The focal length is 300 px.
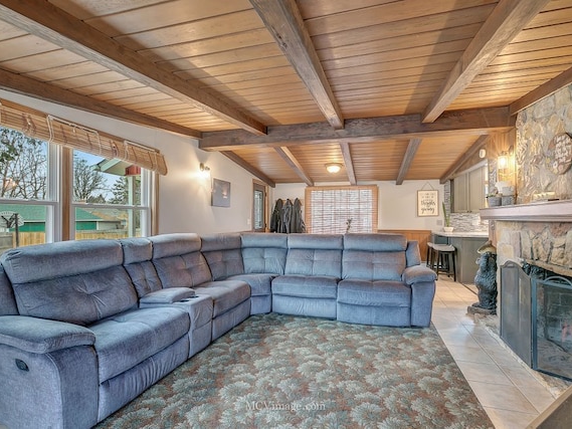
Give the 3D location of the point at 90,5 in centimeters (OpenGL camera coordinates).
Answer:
(-104, 112, -158)

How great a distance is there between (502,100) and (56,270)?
4.45 m

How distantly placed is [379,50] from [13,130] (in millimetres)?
2867

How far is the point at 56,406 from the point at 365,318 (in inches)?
112

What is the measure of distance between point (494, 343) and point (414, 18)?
120 inches

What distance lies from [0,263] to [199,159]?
3028 millimetres

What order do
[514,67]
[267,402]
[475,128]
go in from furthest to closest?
[475,128] → [514,67] → [267,402]

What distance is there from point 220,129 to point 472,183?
472cm

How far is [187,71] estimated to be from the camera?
2.45 m

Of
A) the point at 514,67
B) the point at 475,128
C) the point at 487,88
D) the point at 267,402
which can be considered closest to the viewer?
the point at 267,402

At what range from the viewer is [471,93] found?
118 inches

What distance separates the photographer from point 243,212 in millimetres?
6295

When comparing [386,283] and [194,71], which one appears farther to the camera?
[386,283]

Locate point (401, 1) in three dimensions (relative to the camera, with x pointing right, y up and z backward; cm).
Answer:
(62, 114, -159)

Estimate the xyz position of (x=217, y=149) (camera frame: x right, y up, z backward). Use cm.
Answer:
(-107, 103, -465)

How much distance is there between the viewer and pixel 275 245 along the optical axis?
4363 millimetres

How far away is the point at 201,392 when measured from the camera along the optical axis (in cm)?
209

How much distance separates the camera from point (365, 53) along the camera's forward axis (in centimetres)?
215

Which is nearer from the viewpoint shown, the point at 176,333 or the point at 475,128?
the point at 176,333

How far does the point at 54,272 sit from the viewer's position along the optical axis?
7.10 ft

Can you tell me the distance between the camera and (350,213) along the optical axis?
7.61 meters

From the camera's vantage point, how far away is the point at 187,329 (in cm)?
247

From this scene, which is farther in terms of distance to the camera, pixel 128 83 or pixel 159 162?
pixel 159 162
